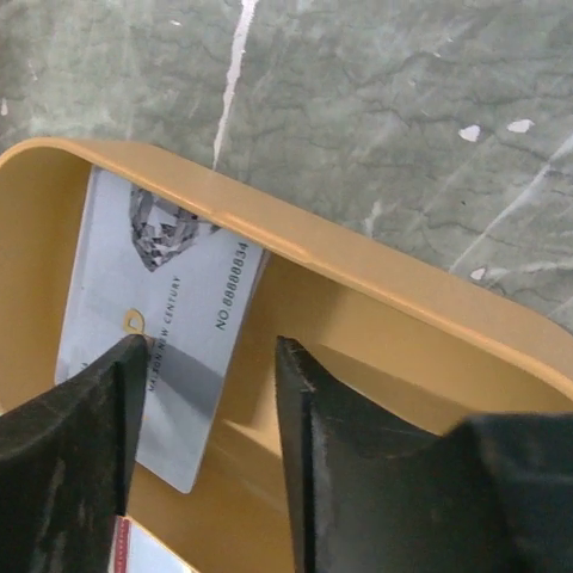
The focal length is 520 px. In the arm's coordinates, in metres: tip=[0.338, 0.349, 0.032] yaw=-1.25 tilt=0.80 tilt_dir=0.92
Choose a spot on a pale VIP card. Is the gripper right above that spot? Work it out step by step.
Pale VIP card: pixel (165, 271)
Spot straight below the gripper: (212, 349)
Offset right in the picture: about -0.009 m
Offset up in the picture: about 0.023 m
Picture right, in the arm's axes = (cos(yaw), sin(yaw)) = (cos(-1.25), sin(-1.25)) = (0.315, -0.949)
Picture up, in the arm's axes = (-sin(yaw), cos(yaw)) = (0.949, 0.315)
Move = offset right * picture right + offset up * picture up = -0.009 * (0.315, -0.949) + 0.023 * (0.949, 0.315) = (0.019, 0.016) m
Goal = tip + move = (0.338, 0.349) + (0.019, 0.016) = (0.357, 0.365) m
Length of the move = sqrt(0.019^2 + 0.016^2) = 0.025 m
Lined up (within 0.02 m)? 0.025 >= 0.02, so no
